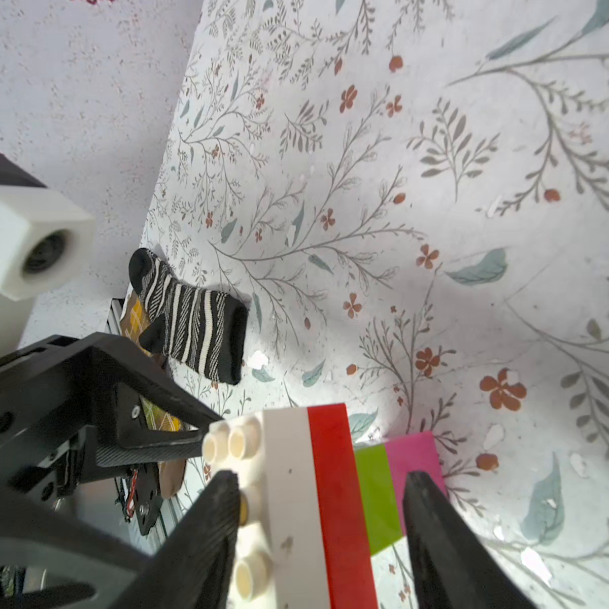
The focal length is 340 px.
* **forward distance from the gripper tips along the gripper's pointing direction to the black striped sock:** 23.6 centimeters
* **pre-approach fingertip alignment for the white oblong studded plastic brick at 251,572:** left by 1.8 centimeters, down by 1.0 centimeters
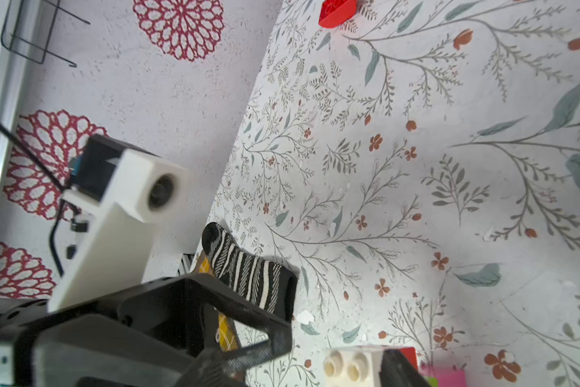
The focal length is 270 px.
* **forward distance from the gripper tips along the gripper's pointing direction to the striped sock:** 26.3 centimeters
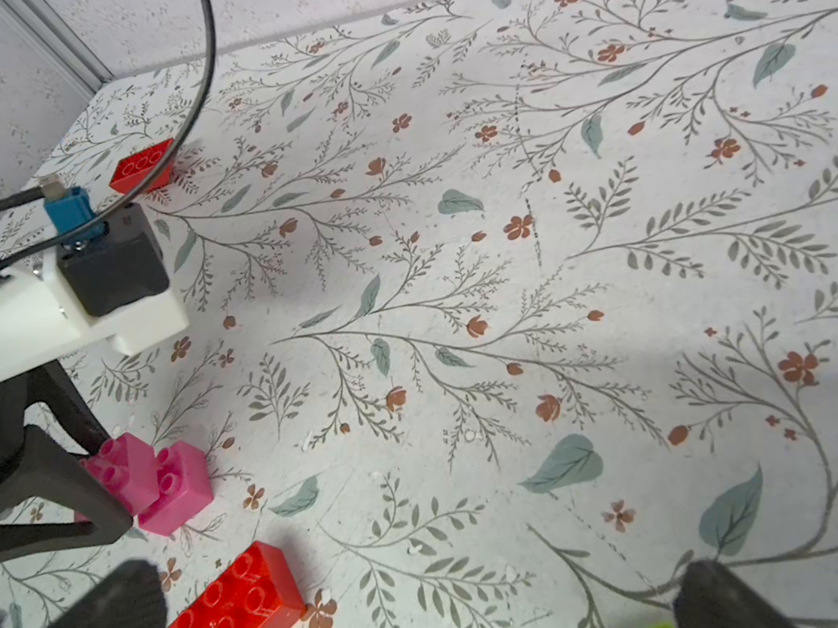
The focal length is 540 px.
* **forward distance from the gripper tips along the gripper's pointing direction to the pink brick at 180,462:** 15.3 centimeters
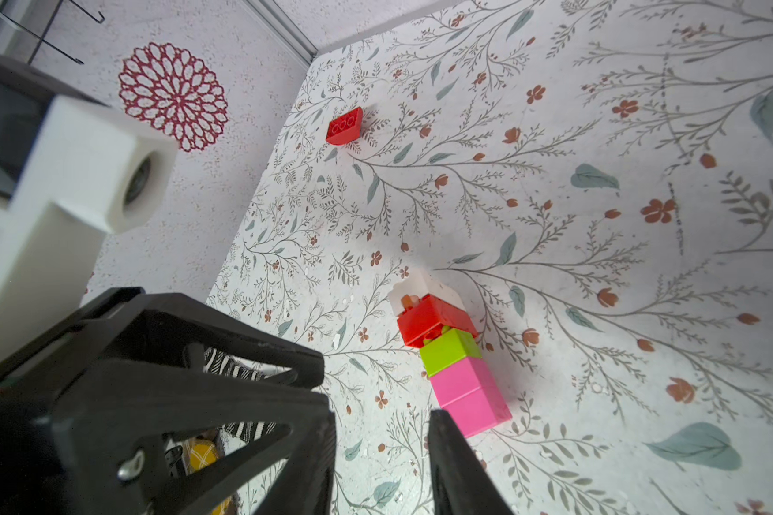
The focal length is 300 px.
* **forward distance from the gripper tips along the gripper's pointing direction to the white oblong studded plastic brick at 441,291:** 13.5 centimeters
